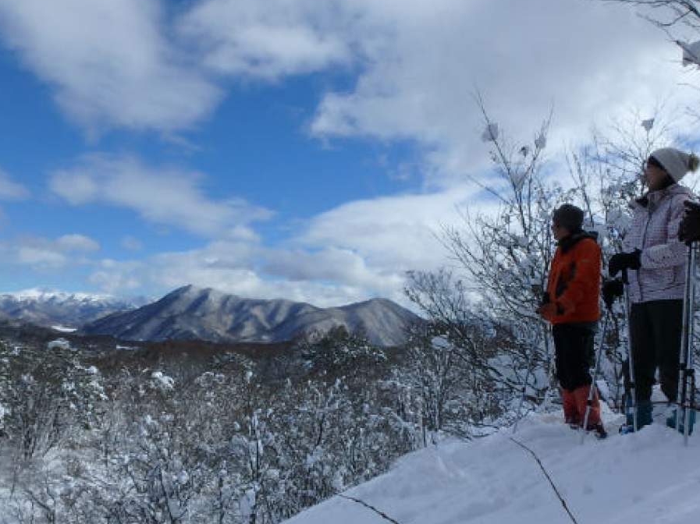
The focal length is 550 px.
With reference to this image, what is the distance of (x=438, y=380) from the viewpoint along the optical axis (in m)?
17.4

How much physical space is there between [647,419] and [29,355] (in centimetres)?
3485

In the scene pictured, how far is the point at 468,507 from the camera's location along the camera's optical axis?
2.94m

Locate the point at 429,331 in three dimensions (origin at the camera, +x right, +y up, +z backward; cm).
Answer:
(133, -116, -907)

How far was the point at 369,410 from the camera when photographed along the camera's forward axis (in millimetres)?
24740

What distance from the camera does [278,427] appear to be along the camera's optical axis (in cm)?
1982

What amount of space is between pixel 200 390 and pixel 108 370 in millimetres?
13130

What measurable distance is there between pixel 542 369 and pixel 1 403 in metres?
29.9

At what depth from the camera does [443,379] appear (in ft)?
54.5

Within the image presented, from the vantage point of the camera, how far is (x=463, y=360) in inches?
324

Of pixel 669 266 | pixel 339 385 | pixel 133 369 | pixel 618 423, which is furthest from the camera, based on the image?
pixel 133 369

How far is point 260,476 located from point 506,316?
35.2 ft

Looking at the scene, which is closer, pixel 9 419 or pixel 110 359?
pixel 9 419

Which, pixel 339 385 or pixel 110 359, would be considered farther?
pixel 110 359

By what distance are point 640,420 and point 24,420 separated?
31868 millimetres

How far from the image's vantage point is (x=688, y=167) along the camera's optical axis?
11.0ft

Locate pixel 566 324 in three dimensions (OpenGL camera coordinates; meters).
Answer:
(1.59, -0.46, -3.96)

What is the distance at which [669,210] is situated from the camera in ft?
11.1

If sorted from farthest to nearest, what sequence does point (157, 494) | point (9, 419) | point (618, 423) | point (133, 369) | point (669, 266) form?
point (133, 369)
point (9, 419)
point (157, 494)
point (618, 423)
point (669, 266)

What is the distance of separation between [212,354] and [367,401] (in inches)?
1053

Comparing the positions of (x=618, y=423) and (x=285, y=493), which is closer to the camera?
(x=618, y=423)

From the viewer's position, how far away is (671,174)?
3335 mm

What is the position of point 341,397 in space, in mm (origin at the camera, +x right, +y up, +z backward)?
(-320, -5320, -21605)
